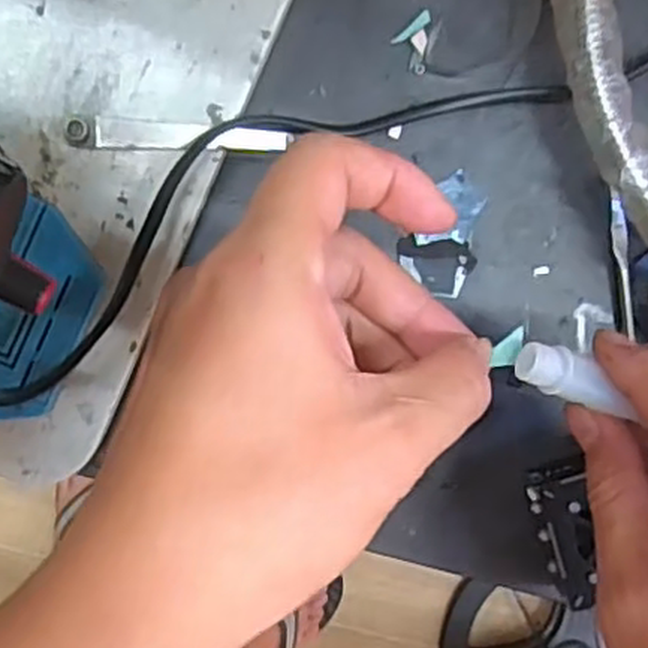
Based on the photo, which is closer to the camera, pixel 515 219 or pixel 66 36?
pixel 66 36

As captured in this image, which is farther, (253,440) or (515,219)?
(515,219)

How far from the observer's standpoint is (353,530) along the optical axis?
0.677 feet

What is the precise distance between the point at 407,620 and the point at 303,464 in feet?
3.350

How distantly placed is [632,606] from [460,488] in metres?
0.122

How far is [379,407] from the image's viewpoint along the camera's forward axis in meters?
0.213

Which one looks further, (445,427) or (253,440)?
(445,427)

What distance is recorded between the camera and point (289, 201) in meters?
0.221

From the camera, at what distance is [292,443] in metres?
0.199

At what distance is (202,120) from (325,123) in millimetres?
53

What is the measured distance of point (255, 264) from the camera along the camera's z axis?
209 millimetres

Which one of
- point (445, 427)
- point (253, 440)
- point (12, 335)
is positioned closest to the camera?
point (253, 440)

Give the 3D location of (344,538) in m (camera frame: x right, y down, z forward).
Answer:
(0.005, 0.053, 0.206)

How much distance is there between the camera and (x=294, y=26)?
0.343m

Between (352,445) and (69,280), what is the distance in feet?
0.490

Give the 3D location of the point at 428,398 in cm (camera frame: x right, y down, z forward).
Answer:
(2.7, 2.0, 22.3)

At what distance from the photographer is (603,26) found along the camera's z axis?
1.062 feet

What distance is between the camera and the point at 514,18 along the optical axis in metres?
0.351

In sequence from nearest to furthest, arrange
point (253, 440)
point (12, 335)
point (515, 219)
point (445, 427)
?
point (253, 440), point (445, 427), point (12, 335), point (515, 219)

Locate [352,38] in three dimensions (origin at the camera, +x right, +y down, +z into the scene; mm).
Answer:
(11, -112, 346)

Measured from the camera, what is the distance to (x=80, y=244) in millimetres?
311

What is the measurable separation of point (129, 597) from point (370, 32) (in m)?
0.245

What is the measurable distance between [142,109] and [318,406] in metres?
0.163
